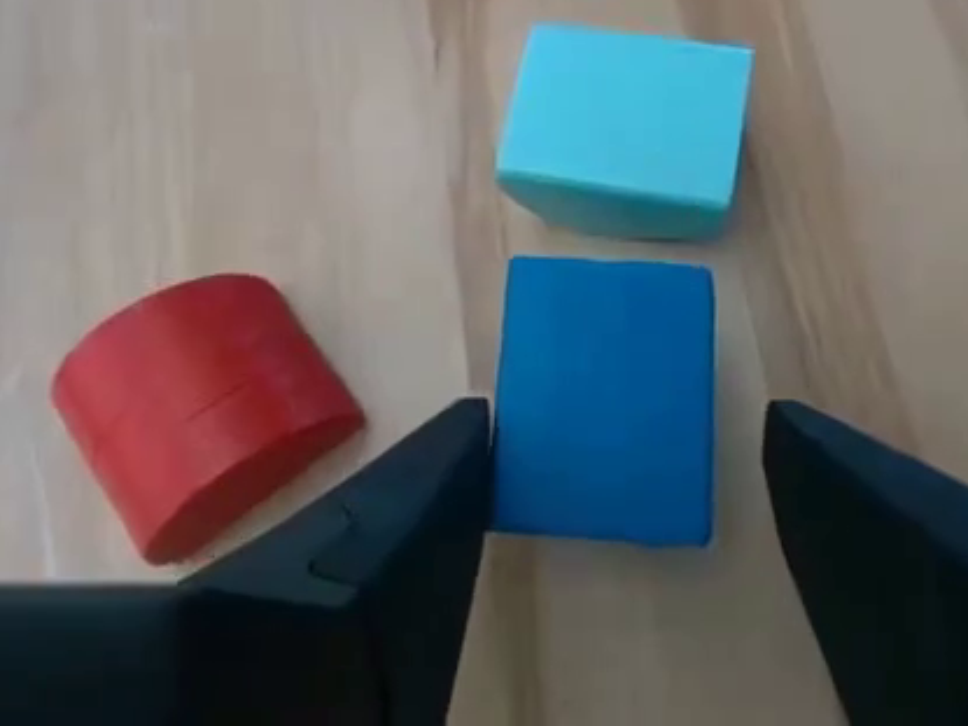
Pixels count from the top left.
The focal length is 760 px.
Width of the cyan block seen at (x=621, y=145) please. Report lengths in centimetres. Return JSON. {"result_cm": 3.6}
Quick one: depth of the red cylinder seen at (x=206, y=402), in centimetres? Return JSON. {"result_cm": 10.5}
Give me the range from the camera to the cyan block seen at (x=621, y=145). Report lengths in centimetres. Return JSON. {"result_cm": 11.6}
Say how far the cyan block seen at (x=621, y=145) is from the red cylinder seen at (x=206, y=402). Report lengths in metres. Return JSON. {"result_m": 0.071}
